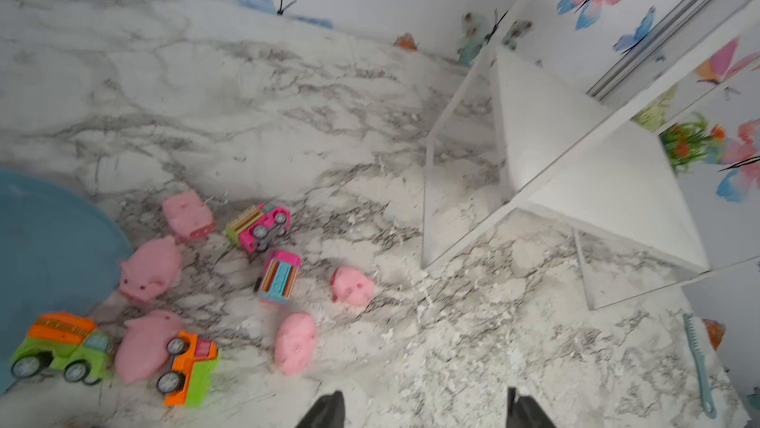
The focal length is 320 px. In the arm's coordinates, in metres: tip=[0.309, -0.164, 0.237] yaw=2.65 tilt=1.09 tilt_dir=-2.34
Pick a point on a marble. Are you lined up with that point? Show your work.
Marble: pixel (137, 93)
Going straight down, the gripper lands at: (301, 427)
Error right in the image ≈ -0.207 m
Error up in the image ≈ 0.266 m
Image right, in the arm's axes = (cos(yaw), sin(yaw)) = (cos(2.65), sin(2.65)) = (-0.882, 0.472)
Image up, in the arm's axes = (-sin(yaw), cos(yaw)) = (-0.472, -0.882)
Move = error right * image right + error up * image up = -0.207 * (-0.882, 0.472) + 0.266 * (-0.472, -0.882) = (0.057, -0.332) m
New position = tip + move = (0.309, -0.164) + (0.057, -0.332) = (0.366, -0.496) m
Distance to move = sqrt(0.057^2 + (-0.332)^2) = 0.337 m
Lined up (within 0.02 m)? 0.337 >= 0.02, so no
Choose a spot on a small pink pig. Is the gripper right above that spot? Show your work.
Small pink pig: pixel (153, 264)
Going straight down, the gripper lands at: (301, 427)
Error right in the image ≈ -0.133 m
Error up in the image ≈ 0.099 m
Image right, in the arm's axes = (cos(yaw), sin(yaw)) = (cos(2.65), sin(2.65)) = (-0.882, 0.472)
Image up, in the arm's axes = (-sin(yaw), cos(yaw)) = (-0.472, -0.882)
Move = error right * image right + error up * image up = -0.133 * (-0.882, 0.472) + 0.099 * (-0.472, -0.882) = (0.071, -0.150) m
New position = tip + move = (0.309, -0.164) + (0.071, -0.150) = (0.380, -0.314) m
Distance to move = sqrt(0.071^2 + (-0.150)^2) = 0.166 m
Lined up (within 0.02 m)? 0.166 >= 0.02, so no
